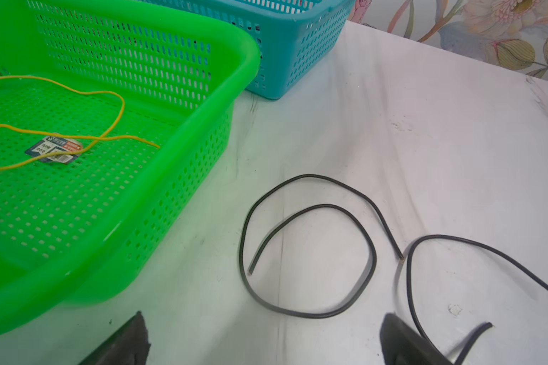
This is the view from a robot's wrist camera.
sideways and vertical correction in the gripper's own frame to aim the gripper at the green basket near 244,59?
0.016 metres left; 0.091 metres up.
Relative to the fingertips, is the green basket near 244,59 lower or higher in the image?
Higher.
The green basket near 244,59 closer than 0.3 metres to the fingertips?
Yes.
